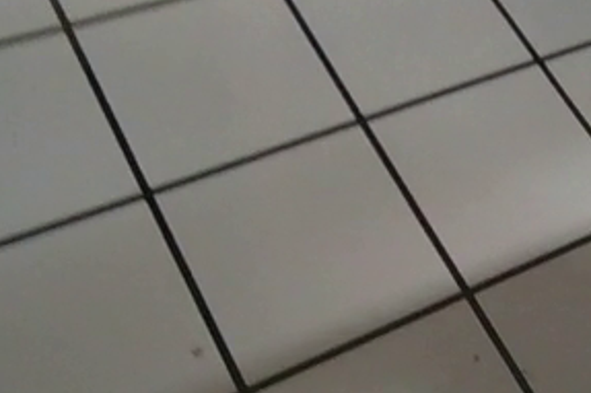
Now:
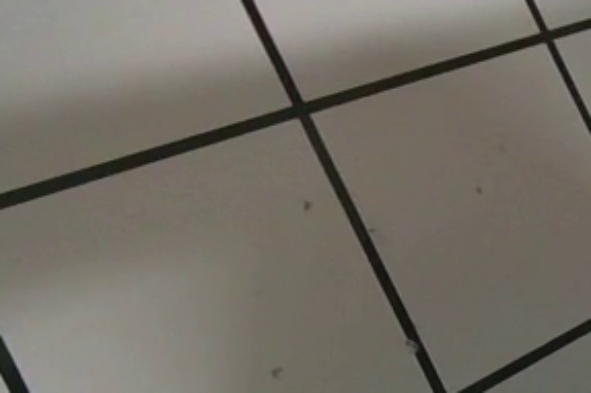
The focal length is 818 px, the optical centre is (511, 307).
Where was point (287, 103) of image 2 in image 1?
[457, 290]
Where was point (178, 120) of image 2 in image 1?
[386, 311]
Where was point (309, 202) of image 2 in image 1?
[478, 356]
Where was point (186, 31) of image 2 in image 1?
[388, 253]
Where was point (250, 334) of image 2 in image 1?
out of view
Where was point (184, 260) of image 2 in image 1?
out of view
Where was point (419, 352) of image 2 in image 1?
out of view
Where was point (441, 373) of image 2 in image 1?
out of view
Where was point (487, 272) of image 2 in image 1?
out of view
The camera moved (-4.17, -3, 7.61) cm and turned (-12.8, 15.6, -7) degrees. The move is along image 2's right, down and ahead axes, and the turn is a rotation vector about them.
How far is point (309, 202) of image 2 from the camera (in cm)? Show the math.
Match in image 1: (478, 356)
Lens distortion: small
With the camera's turn undone = (478, 356) rotated by (12.8, -15.6, 7) degrees = (250, 150)
Disparity in x = 250 - 309 = -59 px
Pixels from centre = 250 - 511 = -261 px
Depth = (focal length × move right - pixels from centre × move ahead) / disparity = (818 × (-4.17) - (-261) × 7.61) / (-59) = (-3411.06 - (-1986.21)) / (-59) = -1424.85 / (-59) = 24.1 cm
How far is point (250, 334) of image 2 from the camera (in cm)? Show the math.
Match in image 1: out of view, so can't triangulate
Depth ≈ 22.6 cm
